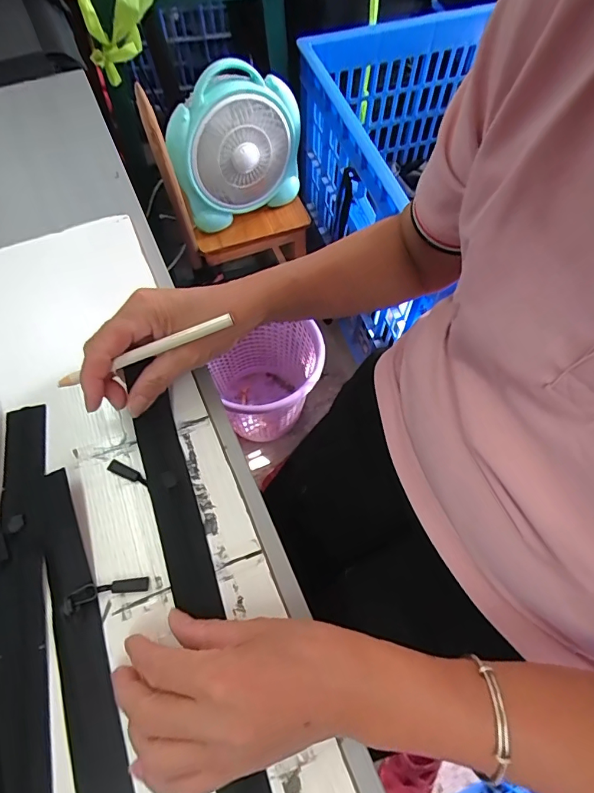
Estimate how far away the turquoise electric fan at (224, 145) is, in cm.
80.2
